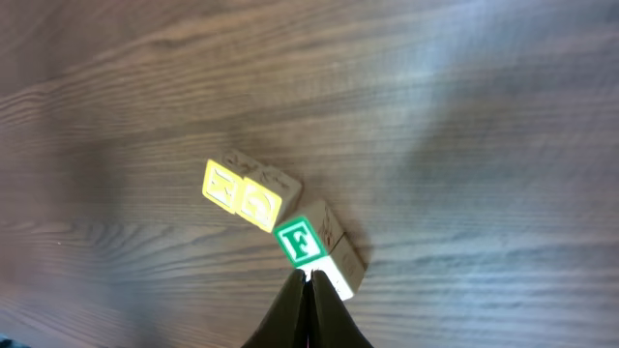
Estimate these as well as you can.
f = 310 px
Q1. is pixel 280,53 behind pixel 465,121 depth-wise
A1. Yep.

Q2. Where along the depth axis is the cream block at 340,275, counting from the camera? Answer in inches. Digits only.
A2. 7.5

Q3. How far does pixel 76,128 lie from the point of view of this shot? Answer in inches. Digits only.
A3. 12.7

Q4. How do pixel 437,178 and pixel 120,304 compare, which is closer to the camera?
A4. pixel 437,178

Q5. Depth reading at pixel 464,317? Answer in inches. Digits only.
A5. 7.7

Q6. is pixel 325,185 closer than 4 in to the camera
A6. Nope.

